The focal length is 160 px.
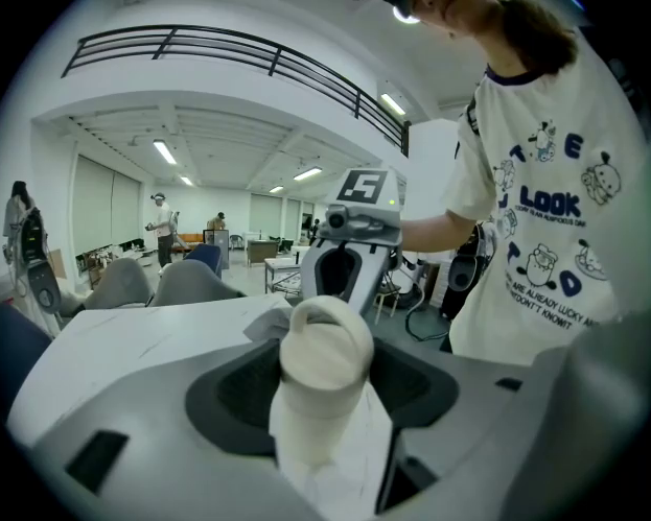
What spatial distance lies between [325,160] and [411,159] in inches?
75.80

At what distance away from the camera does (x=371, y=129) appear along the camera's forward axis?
2.115 metres

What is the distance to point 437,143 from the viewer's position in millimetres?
2390

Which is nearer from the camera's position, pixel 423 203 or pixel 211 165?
pixel 423 203

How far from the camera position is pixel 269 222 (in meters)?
5.120

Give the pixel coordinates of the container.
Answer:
(323,382)

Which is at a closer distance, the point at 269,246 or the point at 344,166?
the point at 344,166

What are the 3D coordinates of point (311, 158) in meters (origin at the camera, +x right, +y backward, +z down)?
(-0.308, -3.213, -2.336)

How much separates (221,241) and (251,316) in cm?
396.6

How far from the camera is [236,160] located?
10.428ft

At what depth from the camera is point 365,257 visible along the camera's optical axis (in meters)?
0.163

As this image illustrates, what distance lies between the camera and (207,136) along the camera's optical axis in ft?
6.369

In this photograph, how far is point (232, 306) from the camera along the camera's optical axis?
411 mm

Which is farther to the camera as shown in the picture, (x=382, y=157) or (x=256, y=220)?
(x=256, y=220)

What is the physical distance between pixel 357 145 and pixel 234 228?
4.867 meters

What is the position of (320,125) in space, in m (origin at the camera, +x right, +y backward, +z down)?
(-0.066, -1.665, -1.739)

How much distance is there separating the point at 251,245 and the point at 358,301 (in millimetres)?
4349

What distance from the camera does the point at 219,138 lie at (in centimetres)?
209.5
